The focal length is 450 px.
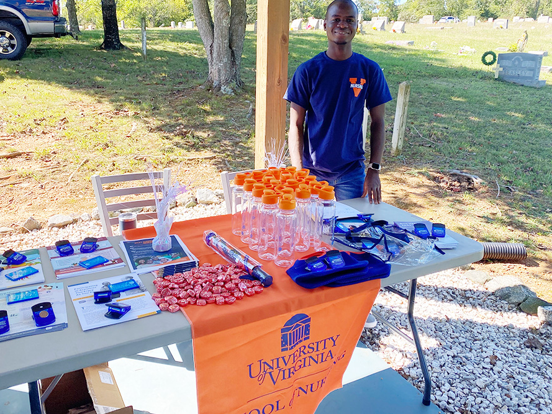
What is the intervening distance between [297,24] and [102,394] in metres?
19.7

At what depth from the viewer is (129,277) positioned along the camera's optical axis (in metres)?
1.59

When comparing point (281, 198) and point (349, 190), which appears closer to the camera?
point (281, 198)

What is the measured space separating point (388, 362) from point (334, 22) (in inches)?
74.9

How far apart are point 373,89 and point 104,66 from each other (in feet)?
23.6

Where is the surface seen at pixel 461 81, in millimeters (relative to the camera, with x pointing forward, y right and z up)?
(10206, 4139, 2807)

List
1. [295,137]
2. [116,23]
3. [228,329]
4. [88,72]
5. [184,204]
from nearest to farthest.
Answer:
[228,329] → [295,137] → [184,204] → [88,72] → [116,23]

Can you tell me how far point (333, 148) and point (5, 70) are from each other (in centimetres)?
701

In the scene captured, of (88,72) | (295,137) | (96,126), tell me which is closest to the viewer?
(295,137)

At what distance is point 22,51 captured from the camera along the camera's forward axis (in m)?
7.87

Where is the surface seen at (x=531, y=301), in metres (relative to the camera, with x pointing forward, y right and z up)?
(3.15, 1.76, -0.65)

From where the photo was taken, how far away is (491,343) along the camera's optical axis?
2799 mm

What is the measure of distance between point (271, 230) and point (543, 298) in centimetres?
263

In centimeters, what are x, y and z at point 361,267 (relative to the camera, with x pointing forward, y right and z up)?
(162, 30, -21)

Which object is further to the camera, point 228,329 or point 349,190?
point 349,190

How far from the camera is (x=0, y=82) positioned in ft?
22.8

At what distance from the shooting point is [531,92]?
9.38 m

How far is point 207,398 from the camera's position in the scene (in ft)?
4.72

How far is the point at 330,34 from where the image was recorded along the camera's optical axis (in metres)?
2.50

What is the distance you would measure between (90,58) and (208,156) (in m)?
4.61

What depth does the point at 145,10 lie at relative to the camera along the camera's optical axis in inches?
1035

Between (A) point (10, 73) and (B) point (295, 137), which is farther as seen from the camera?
(A) point (10, 73)

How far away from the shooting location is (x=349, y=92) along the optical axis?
2528mm
